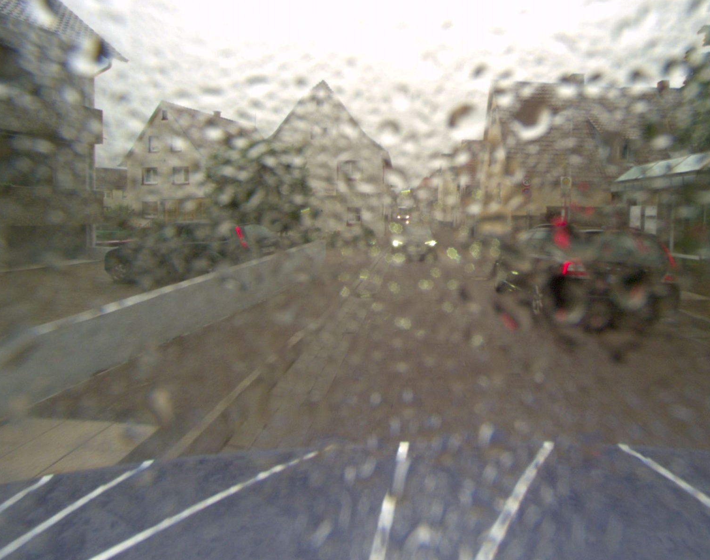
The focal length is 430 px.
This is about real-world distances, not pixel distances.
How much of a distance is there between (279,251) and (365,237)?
15.8 metres

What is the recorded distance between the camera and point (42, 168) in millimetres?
15728

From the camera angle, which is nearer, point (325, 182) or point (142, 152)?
point (325, 182)

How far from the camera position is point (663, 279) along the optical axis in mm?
4878

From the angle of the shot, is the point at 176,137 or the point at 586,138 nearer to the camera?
the point at 586,138

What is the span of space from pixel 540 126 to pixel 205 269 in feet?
71.1

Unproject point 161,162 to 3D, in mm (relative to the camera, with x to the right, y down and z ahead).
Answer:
(-15243, -9641, 35634)

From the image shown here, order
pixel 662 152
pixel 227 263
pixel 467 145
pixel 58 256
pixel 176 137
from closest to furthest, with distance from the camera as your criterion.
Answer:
pixel 227 263, pixel 58 256, pixel 662 152, pixel 176 137, pixel 467 145

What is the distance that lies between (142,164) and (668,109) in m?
38.9

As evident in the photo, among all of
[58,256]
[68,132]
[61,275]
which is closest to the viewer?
[61,275]

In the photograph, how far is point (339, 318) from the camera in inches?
295

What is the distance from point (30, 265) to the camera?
50.9ft

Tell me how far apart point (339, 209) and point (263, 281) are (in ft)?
63.1

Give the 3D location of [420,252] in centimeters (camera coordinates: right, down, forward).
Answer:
(265, -109, 1648)

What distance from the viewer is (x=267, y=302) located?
7968 millimetres

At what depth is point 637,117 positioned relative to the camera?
23.4 meters

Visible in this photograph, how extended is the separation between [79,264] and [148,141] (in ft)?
77.8

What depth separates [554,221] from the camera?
2018 centimetres

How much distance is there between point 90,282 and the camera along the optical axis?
12.1m

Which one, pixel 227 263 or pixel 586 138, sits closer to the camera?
pixel 227 263

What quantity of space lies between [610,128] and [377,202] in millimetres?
14447

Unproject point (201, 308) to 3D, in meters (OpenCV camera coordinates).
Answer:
(-1.84, 0.32, 5.62)

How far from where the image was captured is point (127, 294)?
10240 millimetres
